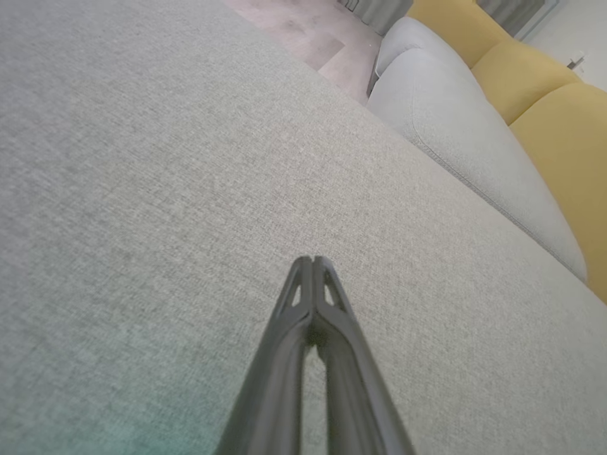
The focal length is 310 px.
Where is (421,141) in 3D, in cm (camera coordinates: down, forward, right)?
(-15.9, 56.9, 21.7)

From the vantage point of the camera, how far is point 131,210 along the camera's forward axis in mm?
127

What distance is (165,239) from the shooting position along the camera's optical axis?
0.416ft

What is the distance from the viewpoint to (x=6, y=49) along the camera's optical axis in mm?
144

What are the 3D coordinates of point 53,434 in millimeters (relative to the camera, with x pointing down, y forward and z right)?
(58, 81, -70)

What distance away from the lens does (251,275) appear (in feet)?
0.447

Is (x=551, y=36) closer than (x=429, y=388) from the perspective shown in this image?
No

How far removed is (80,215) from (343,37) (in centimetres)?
249.7

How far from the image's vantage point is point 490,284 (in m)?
0.232

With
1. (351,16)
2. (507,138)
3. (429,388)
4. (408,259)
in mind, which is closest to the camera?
(429,388)

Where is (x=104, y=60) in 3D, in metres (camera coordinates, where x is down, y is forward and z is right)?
(-0.093, 0.172, -0.110)

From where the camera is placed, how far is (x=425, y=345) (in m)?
0.161

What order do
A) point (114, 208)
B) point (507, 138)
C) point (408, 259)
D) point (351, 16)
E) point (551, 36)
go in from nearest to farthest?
point (114, 208) → point (408, 259) → point (507, 138) → point (551, 36) → point (351, 16)

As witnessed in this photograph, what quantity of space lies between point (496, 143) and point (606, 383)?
640 millimetres

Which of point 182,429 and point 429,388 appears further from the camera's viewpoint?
point 429,388

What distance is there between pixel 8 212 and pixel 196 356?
0.082m

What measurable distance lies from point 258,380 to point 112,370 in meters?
0.064

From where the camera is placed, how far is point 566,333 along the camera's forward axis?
0.827 feet

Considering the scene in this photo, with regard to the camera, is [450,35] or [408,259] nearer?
[408,259]

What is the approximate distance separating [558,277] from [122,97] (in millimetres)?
442

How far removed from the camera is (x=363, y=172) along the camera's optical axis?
9.35 inches

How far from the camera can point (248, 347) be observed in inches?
4.65

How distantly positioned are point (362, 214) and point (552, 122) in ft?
4.607
